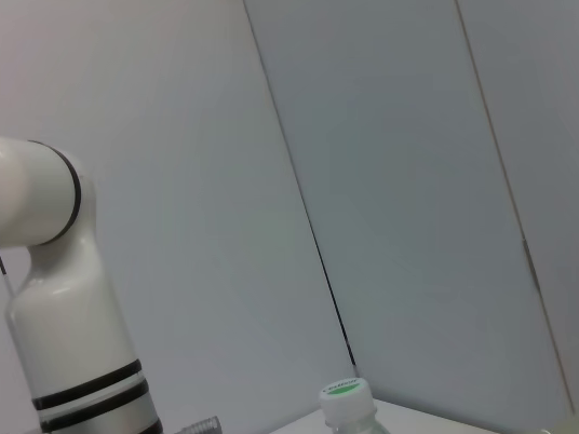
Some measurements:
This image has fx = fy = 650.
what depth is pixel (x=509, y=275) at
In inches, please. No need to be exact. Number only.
24
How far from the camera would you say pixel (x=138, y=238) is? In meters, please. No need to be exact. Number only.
0.83
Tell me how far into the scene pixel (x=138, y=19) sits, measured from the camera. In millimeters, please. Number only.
847
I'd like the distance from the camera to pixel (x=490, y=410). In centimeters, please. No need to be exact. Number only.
69
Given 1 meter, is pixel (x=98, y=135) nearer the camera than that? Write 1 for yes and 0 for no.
1
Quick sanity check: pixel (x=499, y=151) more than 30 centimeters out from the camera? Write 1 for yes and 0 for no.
1
